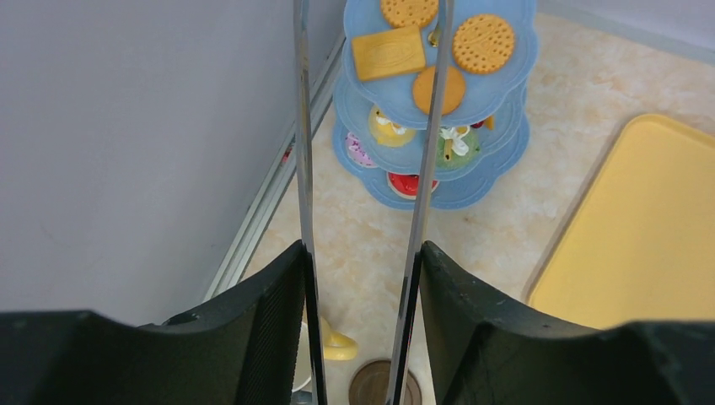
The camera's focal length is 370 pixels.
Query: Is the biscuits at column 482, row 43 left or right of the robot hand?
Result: right
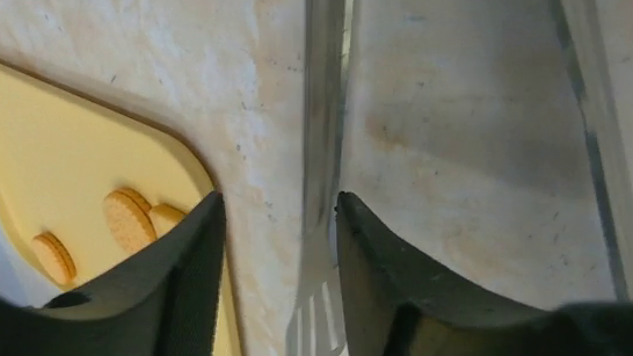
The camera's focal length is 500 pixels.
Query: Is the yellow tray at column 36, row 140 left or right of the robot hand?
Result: left
